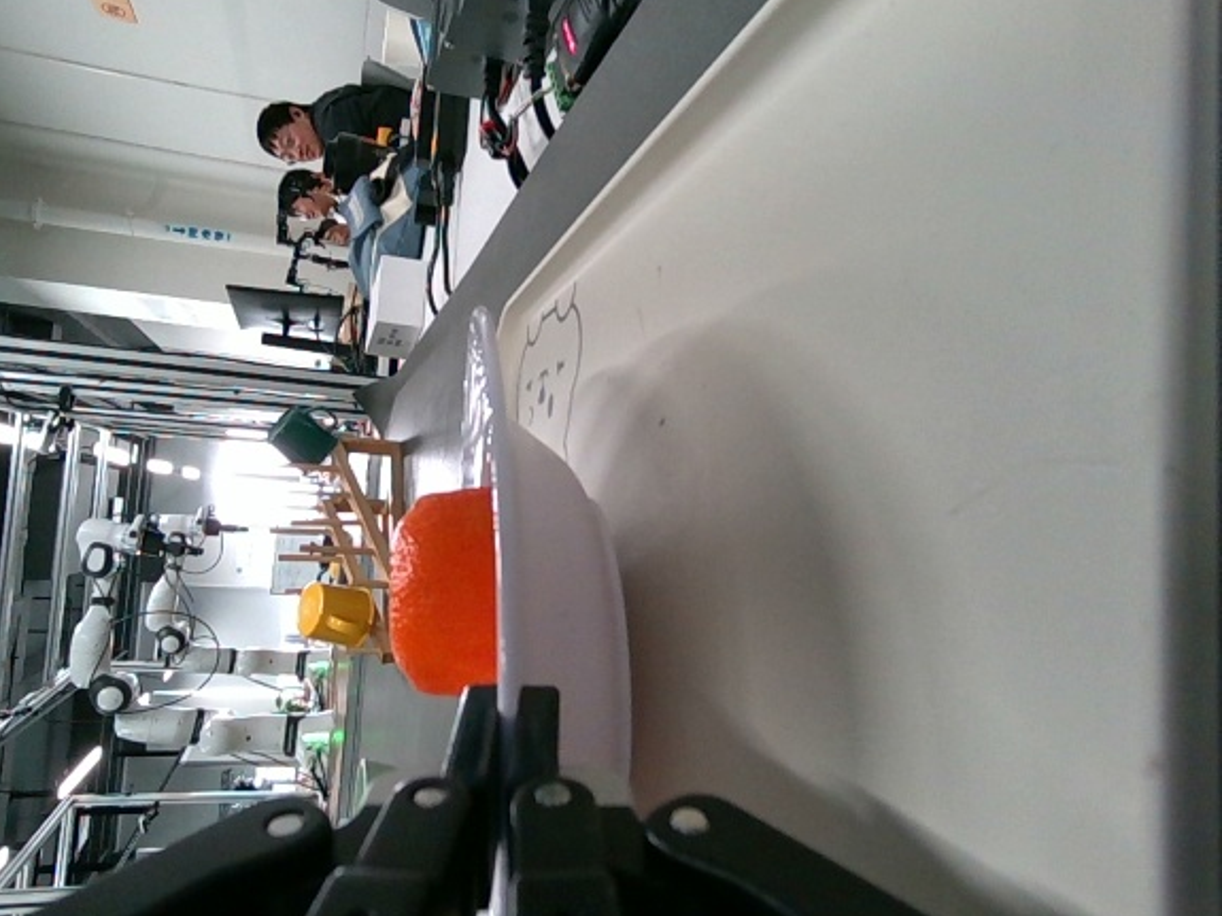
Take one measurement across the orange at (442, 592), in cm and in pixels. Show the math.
Real span ≈ 5.6 cm
Opposite edges: (442, 494), (442, 693)
Span in the image = 693 - 494 = 199 px
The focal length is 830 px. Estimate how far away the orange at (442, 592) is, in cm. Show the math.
Depth = focal length · real span / span in the image = 830 · 5.6 / 199 = 23.4 cm
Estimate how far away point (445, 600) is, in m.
0.219
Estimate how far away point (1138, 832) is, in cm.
8.9
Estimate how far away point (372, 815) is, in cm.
11.9
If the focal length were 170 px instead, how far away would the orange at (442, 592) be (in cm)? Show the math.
Depth = focal length · real span / span in the image = 170 · 5.6 / 199 = 4.8 cm
